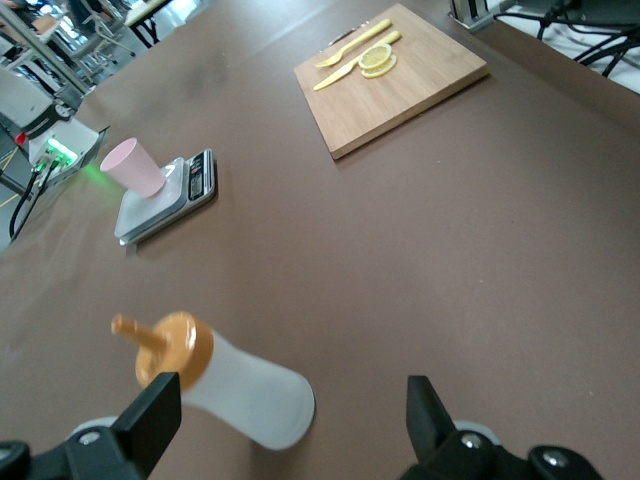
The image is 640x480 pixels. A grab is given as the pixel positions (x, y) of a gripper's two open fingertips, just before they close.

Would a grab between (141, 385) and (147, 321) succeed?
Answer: Yes

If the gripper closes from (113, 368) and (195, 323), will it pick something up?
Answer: Yes

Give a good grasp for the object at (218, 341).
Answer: [[121, 361], [206, 322]]

